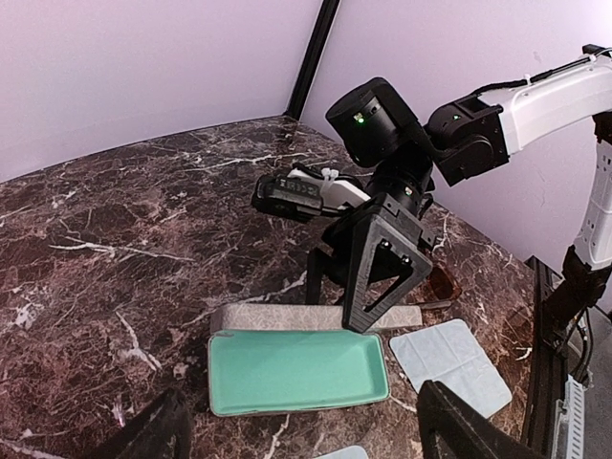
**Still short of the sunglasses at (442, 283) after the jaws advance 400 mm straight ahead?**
no

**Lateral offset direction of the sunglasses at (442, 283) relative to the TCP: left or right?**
right

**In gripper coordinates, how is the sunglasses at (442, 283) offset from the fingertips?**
189 mm right, then 143 mm down, then 282 mm forward

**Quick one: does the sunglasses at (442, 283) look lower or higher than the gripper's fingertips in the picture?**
higher

